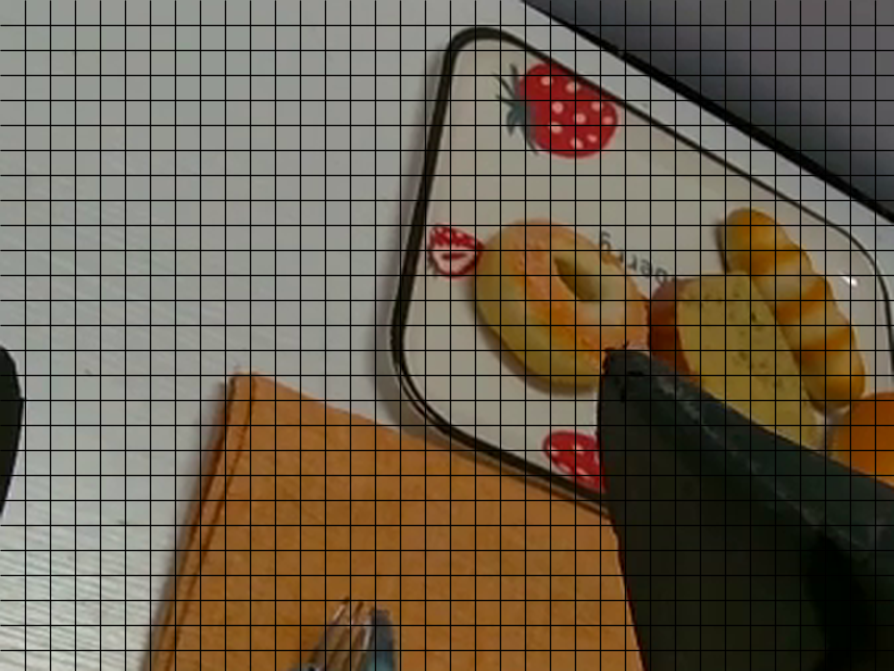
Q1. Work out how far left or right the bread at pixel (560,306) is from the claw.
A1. 11.0 cm right

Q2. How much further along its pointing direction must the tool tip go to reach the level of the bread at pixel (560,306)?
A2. 21.9 cm

